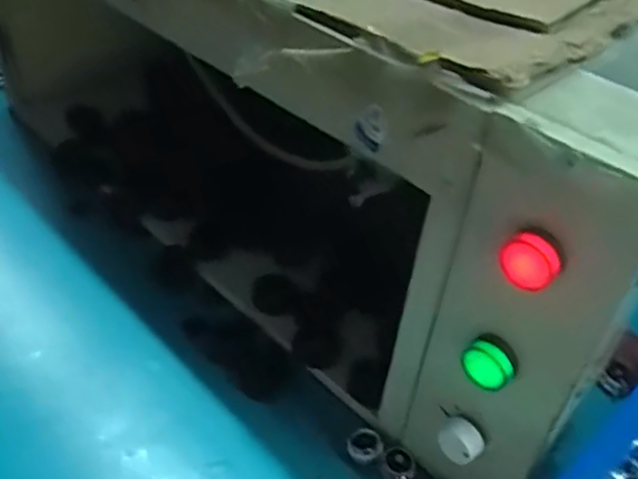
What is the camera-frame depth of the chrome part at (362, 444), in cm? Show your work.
Edge pixels: (345, 446), (384, 446)
Actual span across the line of sight ~ 2.7 cm
Span in the image = 384 - 345 = 39 px
Focal length ~ 680 px
Depth = focal length * actual span / span in the image = 680 * 2.7 / 39 = 47.1 cm
